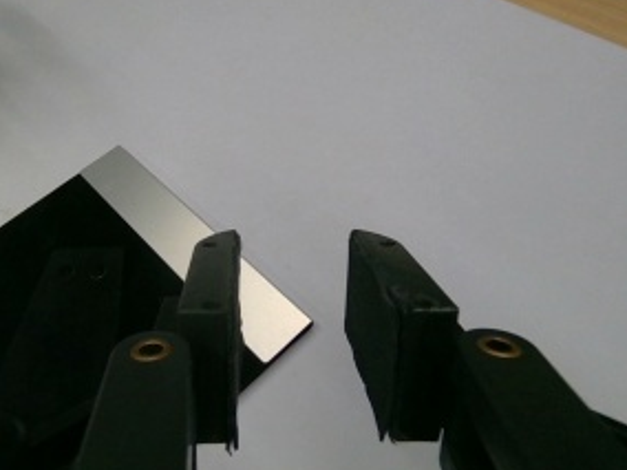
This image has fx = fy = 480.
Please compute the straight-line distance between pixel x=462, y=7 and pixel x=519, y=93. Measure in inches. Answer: 3.6in
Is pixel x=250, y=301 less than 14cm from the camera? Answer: no
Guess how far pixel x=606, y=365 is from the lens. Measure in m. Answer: 0.215m
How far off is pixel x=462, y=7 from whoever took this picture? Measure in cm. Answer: 35.1cm
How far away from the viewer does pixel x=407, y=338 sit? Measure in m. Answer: 0.076m
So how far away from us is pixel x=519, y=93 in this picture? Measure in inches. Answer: 11.9in
